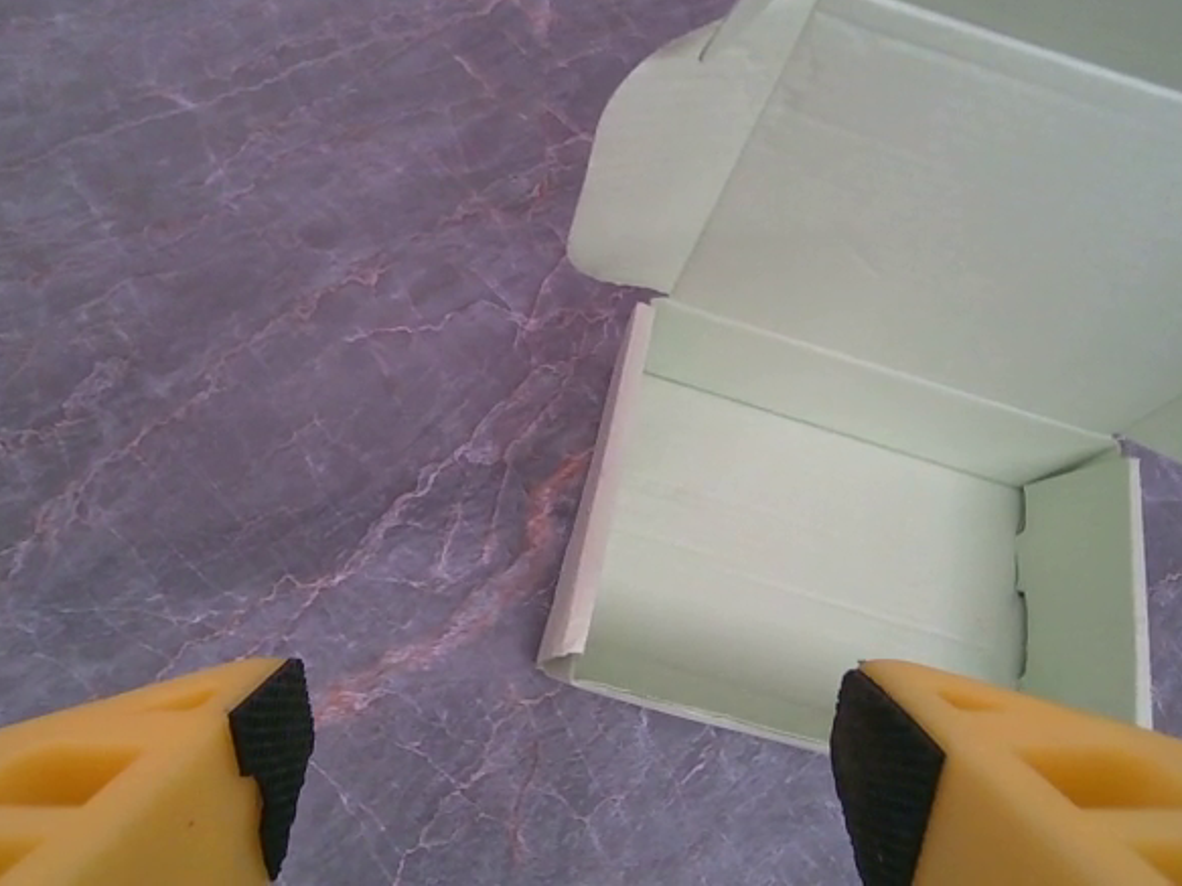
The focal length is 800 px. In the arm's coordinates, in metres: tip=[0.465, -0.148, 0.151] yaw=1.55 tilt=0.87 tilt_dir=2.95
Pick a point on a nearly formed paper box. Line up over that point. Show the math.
Nearly formed paper box: pixel (913, 191)
Going straight down, the gripper lands at: (484, 724)
Error right in the image ~ 0.083 m
Error up in the image ~ 0.107 m
Image right, in the arm's axes = (cos(yaw), sin(yaw)) = (cos(1.55), sin(1.55)) = (0.021, 1.000)
Image up, in the arm's axes = (-sin(yaw), cos(yaw)) = (-1.000, 0.021)
Move = error right * image right + error up * image up = 0.083 * (0.021, 1.000) + 0.107 * (-1.000, 0.021) = (-0.105, 0.085) m
New position = tip + move = (0.465, -0.148) + (-0.105, 0.085) = (0.360, -0.063) m
Distance to move = sqrt((-0.105)**2 + 0.085**2) = 0.135 m
Lined up already (within 0.02 m)? 0.135 >= 0.02, so no
